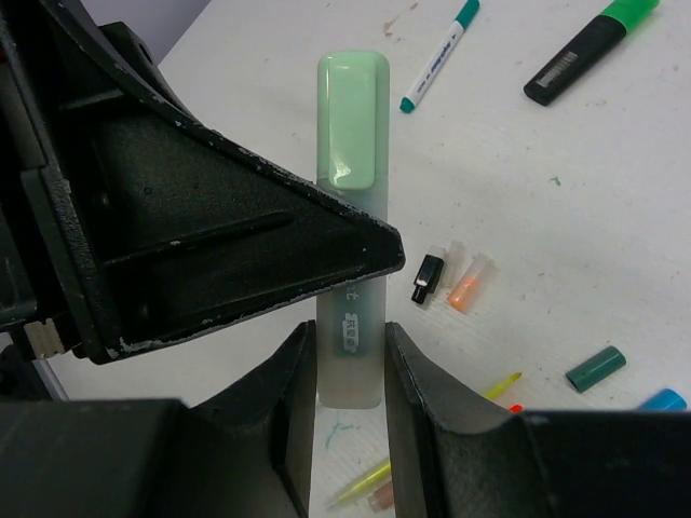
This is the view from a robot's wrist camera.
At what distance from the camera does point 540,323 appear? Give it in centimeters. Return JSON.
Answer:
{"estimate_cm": 25.8}
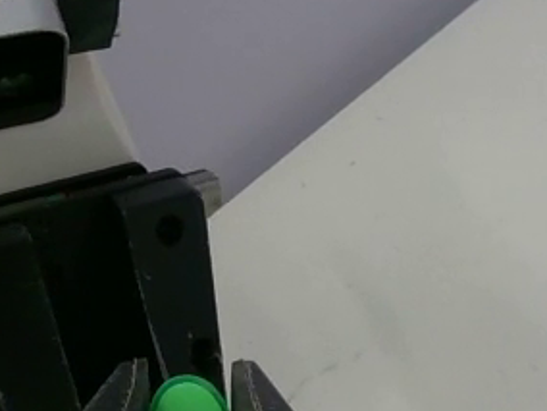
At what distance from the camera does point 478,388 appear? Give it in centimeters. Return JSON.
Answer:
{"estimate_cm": 42.2}
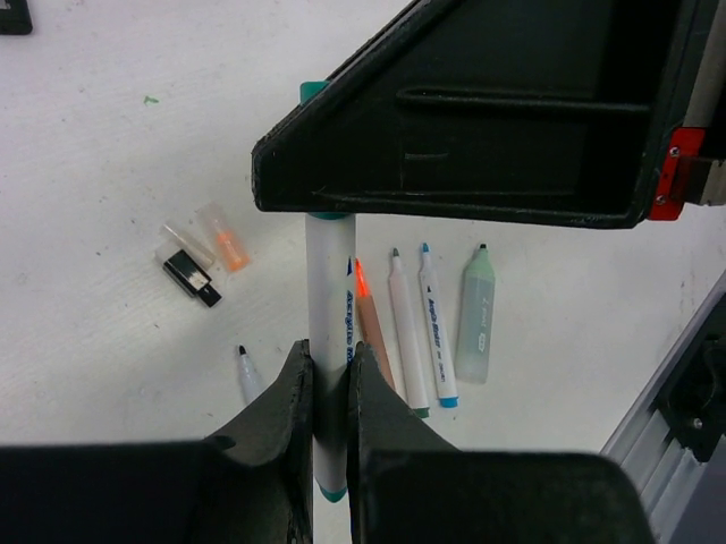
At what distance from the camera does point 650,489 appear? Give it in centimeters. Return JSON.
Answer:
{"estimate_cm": 35.7}
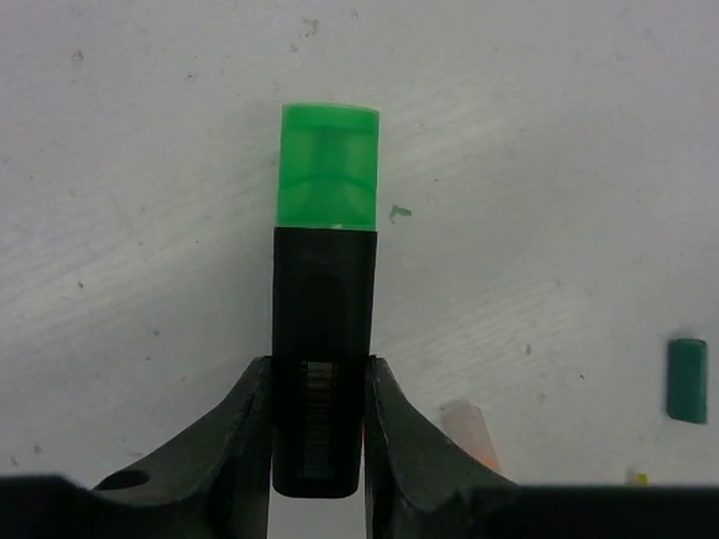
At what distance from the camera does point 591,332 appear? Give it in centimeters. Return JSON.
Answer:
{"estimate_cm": 19.5}
